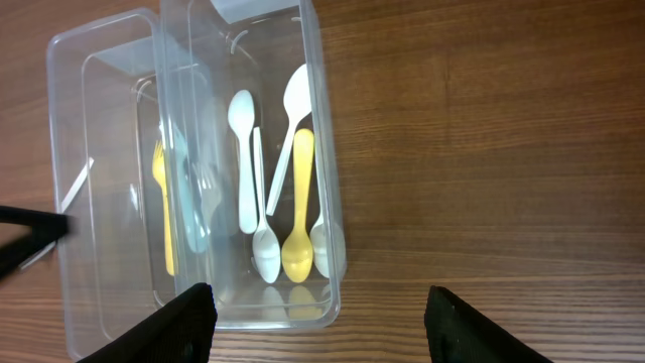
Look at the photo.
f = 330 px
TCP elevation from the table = 24.7 centimetres
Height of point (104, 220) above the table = 5.0 centimetres
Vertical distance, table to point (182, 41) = 7.3 centimetres
